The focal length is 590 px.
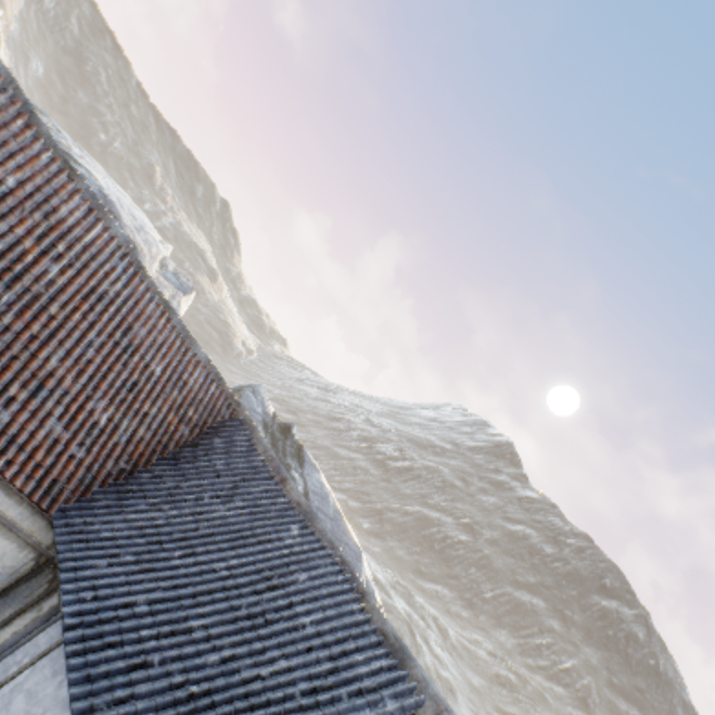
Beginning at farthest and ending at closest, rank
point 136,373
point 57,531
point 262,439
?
point 262,439 → point 136,373 → point 57,531

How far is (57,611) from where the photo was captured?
27.7 feet

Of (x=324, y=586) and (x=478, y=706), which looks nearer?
(x=324, y=586)

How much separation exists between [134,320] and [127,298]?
1.34 ft

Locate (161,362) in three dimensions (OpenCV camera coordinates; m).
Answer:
(-3.67, 0.10, 11.01)

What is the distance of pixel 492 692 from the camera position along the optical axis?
64.0 m

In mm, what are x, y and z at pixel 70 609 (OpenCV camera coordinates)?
(-3510, 3083, 7241)

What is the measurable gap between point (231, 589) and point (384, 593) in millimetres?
47029

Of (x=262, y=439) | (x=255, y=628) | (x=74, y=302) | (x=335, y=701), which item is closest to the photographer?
(x=335, y=701)

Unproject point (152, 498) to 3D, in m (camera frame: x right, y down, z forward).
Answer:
(-3.36, 2.30, 9.67)

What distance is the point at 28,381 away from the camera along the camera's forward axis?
28.0 ft

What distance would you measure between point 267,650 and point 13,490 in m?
4.27

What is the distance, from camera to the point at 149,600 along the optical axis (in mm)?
7702

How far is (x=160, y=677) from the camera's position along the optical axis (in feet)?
22.2

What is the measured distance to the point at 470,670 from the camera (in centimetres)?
6512

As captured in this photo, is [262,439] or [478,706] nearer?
[262,439]

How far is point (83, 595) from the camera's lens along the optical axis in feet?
24.6

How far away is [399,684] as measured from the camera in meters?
7.46

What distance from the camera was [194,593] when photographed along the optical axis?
8.01m

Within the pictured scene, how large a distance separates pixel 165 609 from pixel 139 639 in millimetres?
538

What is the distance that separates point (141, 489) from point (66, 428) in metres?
1.58

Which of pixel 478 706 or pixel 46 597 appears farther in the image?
pixel 478 706

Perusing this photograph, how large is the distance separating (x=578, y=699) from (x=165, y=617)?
285 feet
